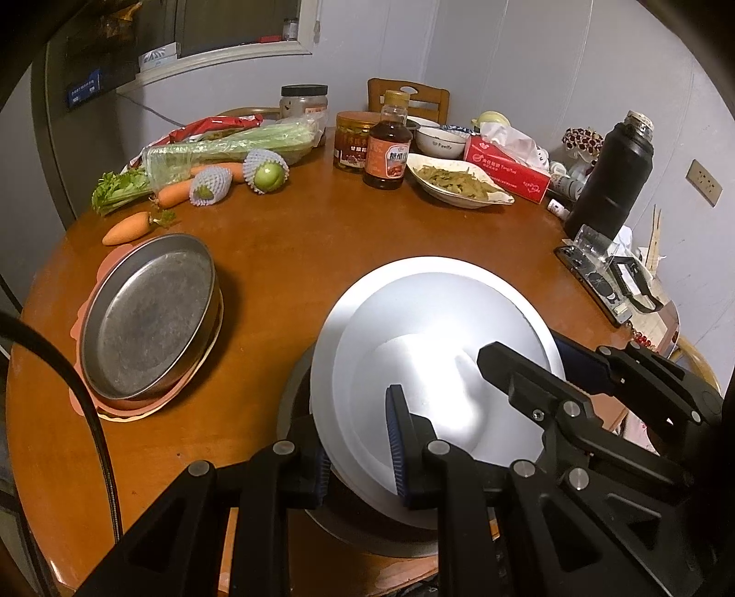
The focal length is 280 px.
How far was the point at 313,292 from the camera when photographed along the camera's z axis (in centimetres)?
24.8

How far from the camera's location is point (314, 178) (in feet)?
1.291

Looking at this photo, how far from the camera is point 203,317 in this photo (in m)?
0.147

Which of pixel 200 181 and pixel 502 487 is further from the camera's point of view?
pixel 200 181

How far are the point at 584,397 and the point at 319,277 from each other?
0.231 meters

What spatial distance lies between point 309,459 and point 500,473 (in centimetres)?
5.9

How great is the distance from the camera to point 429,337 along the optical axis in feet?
0.486

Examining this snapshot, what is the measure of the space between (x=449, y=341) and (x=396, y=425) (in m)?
0.069

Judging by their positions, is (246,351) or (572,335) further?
(572,335)

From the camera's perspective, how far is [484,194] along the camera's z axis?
1.337ft

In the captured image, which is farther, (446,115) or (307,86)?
(446,115)

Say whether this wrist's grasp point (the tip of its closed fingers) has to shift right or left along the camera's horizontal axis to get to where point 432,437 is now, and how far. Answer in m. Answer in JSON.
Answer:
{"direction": "right", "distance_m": 0.023}

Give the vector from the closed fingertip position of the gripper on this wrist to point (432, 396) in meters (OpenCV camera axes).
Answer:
(0.036, 0.005, 0.010)

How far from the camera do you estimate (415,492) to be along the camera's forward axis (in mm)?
67

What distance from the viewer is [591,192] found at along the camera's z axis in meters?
0.332

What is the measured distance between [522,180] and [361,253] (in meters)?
0.403

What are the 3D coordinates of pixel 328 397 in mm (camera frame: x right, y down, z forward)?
(-12, 25, 89)

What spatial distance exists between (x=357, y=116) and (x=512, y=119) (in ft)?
2.770

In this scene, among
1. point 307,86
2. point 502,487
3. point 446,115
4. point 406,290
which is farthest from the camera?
point 446,115

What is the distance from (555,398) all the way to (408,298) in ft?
0.252

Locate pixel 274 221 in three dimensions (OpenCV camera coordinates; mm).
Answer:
(-107, -118, 310)

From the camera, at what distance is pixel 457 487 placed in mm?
61

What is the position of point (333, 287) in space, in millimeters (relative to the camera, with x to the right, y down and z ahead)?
(-28, -30, 254)

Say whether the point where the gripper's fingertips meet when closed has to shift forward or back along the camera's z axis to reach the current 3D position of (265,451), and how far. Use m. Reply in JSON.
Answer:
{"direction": "back", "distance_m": 0.054}

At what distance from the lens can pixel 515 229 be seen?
1.242 feet

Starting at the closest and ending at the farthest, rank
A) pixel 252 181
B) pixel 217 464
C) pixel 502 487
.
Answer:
pixel 502 487 → pixel 217 464 → pixel 252 181

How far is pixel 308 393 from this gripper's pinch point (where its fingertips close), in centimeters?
3.6
